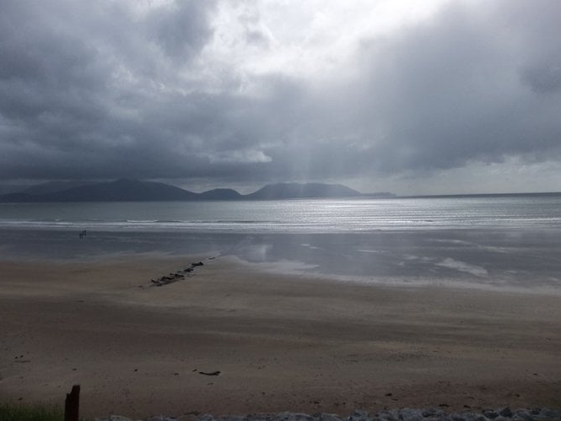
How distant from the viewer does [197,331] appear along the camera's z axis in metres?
11.0

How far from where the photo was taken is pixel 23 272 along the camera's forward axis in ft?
71.7

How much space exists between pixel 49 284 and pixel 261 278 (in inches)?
369

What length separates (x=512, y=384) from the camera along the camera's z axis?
291 inches

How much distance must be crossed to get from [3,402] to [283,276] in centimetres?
1356

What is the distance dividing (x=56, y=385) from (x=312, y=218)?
63.1m

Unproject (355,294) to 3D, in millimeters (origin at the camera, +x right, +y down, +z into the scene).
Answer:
(2777, 3094, 15649)

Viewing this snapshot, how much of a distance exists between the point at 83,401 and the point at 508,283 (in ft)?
53.0

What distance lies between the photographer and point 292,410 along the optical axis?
262 inches

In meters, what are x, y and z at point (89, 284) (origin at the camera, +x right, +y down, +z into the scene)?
(-8.39, 3.28, 18.64)

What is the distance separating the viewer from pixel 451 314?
12.6 metres

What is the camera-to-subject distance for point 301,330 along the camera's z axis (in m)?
11.0

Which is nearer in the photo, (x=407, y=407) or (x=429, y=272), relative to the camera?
(x=407, y=407)

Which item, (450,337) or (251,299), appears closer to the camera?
(450,337)

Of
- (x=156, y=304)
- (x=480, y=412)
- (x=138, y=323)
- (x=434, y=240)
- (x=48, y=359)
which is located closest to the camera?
(x=480, y=412)

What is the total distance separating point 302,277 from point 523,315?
30.6ft

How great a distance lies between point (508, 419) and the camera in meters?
5.76

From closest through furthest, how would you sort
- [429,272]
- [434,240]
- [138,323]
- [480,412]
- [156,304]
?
[480,412]
[138,323]
[156,304]
[429,272]
[434,240]

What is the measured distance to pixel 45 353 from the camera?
9540mm

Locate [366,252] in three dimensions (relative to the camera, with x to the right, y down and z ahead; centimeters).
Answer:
(552, 272, 2716)

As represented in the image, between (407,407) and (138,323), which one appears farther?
(138,323)

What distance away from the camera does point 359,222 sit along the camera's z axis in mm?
56831

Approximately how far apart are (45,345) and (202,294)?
6657 millimetres
